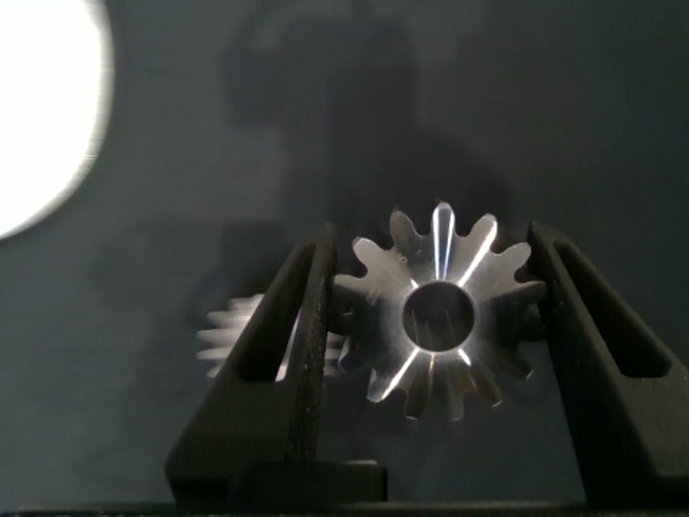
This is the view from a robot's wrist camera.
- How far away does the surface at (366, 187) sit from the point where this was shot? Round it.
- Around 17 centimetres.
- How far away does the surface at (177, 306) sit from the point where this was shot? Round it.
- Around 18 centimetres.
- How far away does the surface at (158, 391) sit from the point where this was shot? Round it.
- Around 20 centimetres.
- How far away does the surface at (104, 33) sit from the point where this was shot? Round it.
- Around 15 centimetres.
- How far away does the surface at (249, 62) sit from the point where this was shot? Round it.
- Around 15 centimetres.
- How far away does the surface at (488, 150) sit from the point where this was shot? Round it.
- Around 16 centimetres.
